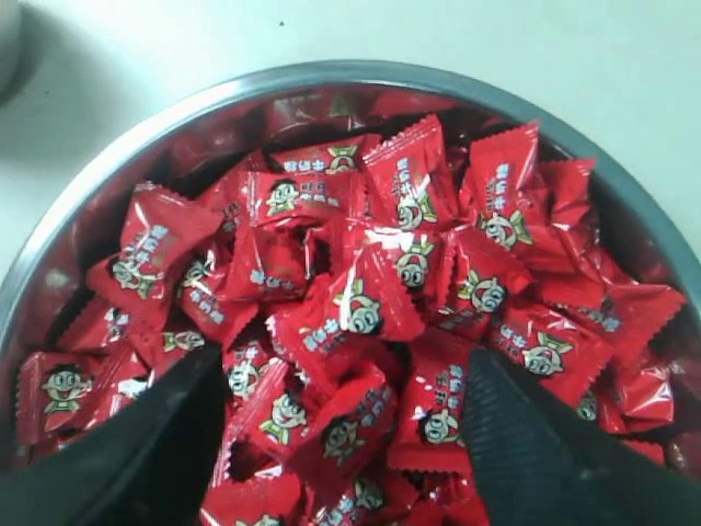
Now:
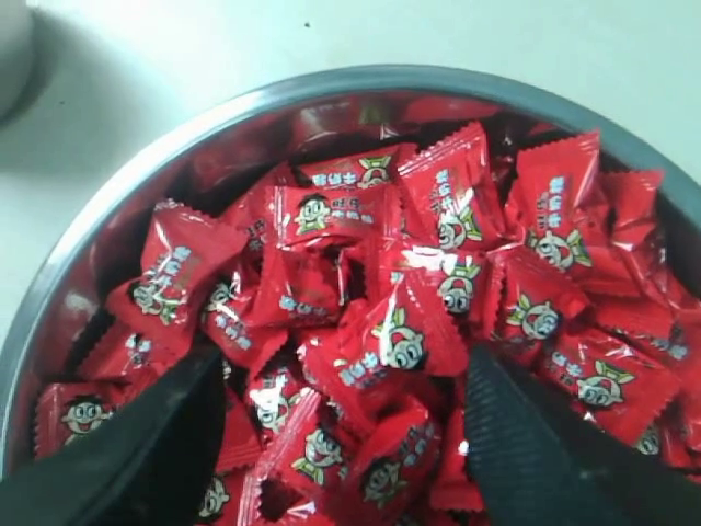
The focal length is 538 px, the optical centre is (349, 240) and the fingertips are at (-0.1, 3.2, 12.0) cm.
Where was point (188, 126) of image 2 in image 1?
[169, 112]
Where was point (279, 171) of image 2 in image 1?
[253, 158]
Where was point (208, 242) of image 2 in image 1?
[185, 222]
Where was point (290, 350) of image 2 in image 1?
[260, 321]
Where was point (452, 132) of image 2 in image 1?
[412, 123]
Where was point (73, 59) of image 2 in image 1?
[59, 51]
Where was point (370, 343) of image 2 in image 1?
[331, 311]
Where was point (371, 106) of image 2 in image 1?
[340, 99]
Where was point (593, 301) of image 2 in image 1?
[535, 278]
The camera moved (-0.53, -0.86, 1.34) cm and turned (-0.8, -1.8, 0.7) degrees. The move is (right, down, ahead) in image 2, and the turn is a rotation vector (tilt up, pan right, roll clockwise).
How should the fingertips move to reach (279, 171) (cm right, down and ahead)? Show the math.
Match in image 1: (253, 158)
Lens distortion: small
Corrected for the turn = (253, 158) rotated by (0.8, 1.8, -0.7) degrees = (269, 152)
Disparity in y = 152 - 171 = -19 px
Pixels from centre = 152 - 240 = -88 px
Depth = (focal length * move down - pixels from centre * move ahead) / disparity = (538 * (-0.86) - (-88) * 1.34) / (-19) = (-462.68 - (-117.92)) / (-19) = -344.76 / (-19) = 18.1 cm
Right of the camera = (x - centre x) * depth / focal length = (279 - 349) * 18.1 / 538 = -2.4 cm
Down from the camera = (y - centre y) * depth / focal length = (171 - 240) * 18.1 / 538 = -2.3 cm
From the fingertips = (right, down, depth) - fingertips = (-2.4, -2.3, 18.1) - (-0.1, 3.2, 12.0) = (-2.3, -5.5, 6.1) cm
Would closing now pinch that exact spot? no
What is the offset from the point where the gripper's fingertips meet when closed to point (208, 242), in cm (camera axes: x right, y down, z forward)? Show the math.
Match in image 1: (185, 222)
Lens distortion: small
Corrected for the turn = (185, 222) rotated by (0.8, 1.8, -0.7) degrees = (203, 217)
Disparity in y = 217 - 242 = -25 px
Pixels from centre = 217 - 240 = -23 px
Depth = (focal length * move down - pixels from centre * move ahead) / disparity = (538 * (-0.86) - (-23) * 1.34) / (-25) = (-462.68 - (-30.82)) / (-25) = -431.86 / (-25) = 17.3 cm
Right of the camera = (x - centre x) * depth / focal length = (208 - 349) * 17.3 / 538 = -4.5 cm
Down from the camera = (y - centre y) * depth / focal length = (242 - 240) * 17.3 / 538 = 0.1 cm
From the fingertips = (right, down, depth) - fingertips = (-4.5, 0.1, 17.3) - (-0.1, 3.2, 12.0) = (-4.4, -3.1, 5.3) cm
Would closing now pinch that exact spot? no
